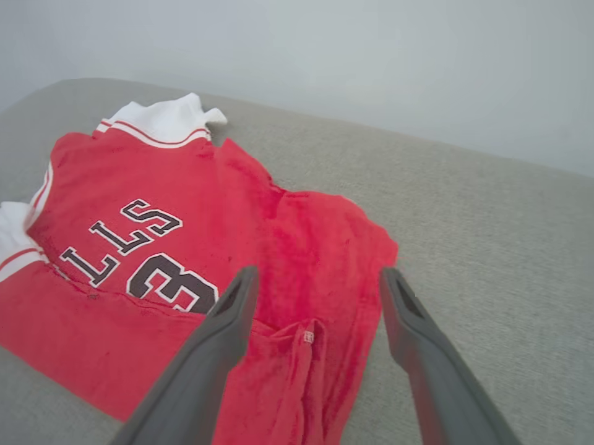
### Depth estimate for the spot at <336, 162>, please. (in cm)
33.1 cm from the camera.

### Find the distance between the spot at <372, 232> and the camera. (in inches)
Close to 9.2 in.

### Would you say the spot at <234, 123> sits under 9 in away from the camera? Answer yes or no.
No

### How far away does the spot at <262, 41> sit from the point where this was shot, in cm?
The depth is 54.1 cm.

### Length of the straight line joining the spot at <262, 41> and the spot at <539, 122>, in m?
roughly 0.476 m

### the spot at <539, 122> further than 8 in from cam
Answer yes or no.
Yes

